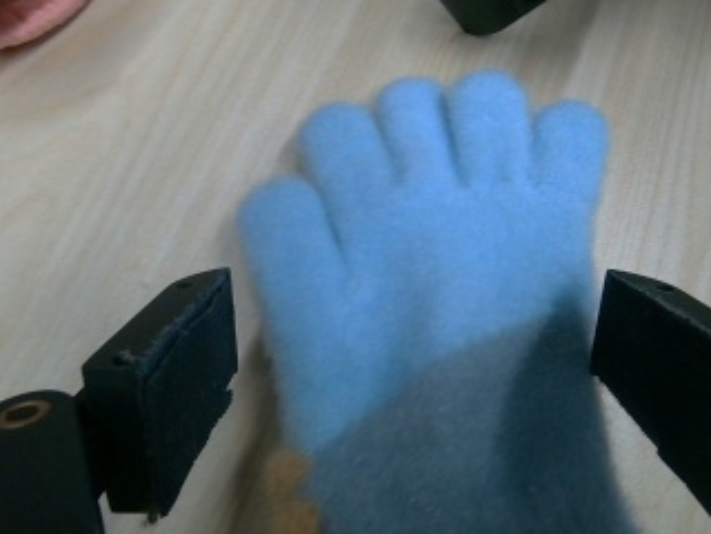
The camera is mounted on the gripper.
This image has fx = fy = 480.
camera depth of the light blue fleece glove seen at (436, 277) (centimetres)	10.1
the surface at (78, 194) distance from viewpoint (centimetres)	12.5
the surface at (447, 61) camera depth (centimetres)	14.8
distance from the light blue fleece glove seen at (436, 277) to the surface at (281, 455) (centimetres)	4.7
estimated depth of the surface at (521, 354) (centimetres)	9.5
